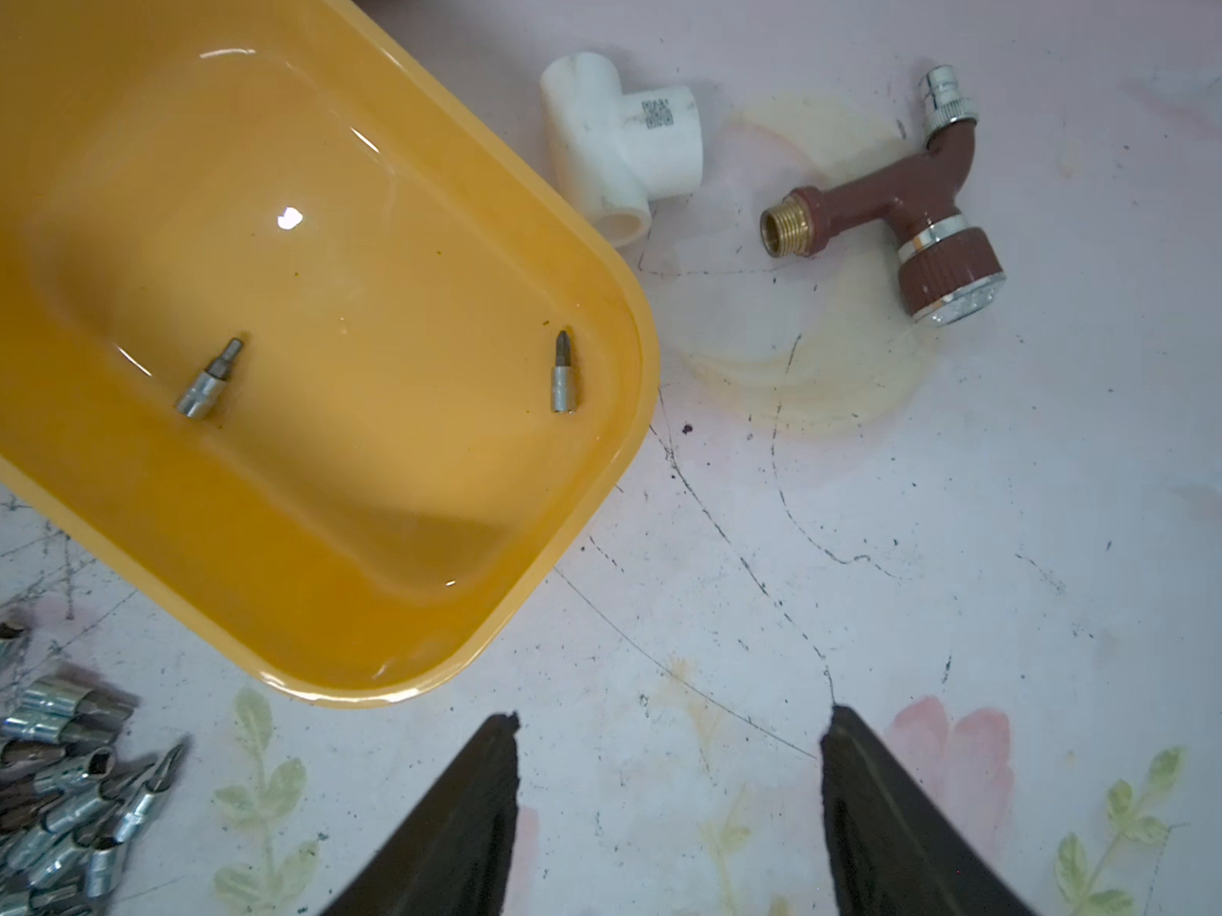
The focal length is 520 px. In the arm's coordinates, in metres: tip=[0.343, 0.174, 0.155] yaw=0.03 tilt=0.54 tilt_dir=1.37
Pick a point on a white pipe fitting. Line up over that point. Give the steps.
White pipe fitting: at (623, 139)
Spot straight below the gripper: (625, 584)
Gap right in the image ≈ -0.006 m
Gap up in the image ≈ 0.165 m
Image right, in the arm's axes = (cos(yaw), sin(yaw)) = (cos(0.03), sin(0.03)) = (1.000, 0.030)
Image up, in the arm's axes = (-sin(yaw), cos(yaw)) = (-0.030, 1.000)
Move = gap right × image right + gap up × image up = -0.006 × (1.000, 0.030) + 0.165 × (-0.030, 1.000) = (-0.011, 0.165) m
Target = tip + move = (0.343, 0.174) + (-0.011, 0.165) = (0.332, 0.339) m
Length of the move = √((-0.011)² + 0.165²) = 0.165 m
Lined up to begin with (within 0.02 m)? 0.165 ≥ 0.02, so no
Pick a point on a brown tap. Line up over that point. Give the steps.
Brown tap: at (952, 277)
Spot straight below the gripper: (625, 584)
Gap right in the image ≈ 0.132 m
Gap up in the image ≈ 0.123 m
Image right, in the arm's axes = (cos(yaw), sin(yaw)) = (cos(0.03), sin(0.03)) = (1.000, 0.030)
Image up, in the arm's axes = (-sin(yaw), cos(yaw)) = (-0.030, 1.000)
Move = gap right × image right + gap up × image up = 0.132 × (1.000, 0.030) + 0.123 × (-0.030, 1.000) = (0.128, 0.127) m
Target = tip + move = (0.343, 0.174) + (0.128, 0.127) = (0.471, 0.301) m
Length of the move = √(0.128² + 0.127²) = 0.180 m
Lined up to begin with (within 0.02 m)? 0.180 ≥ 0.02, so no
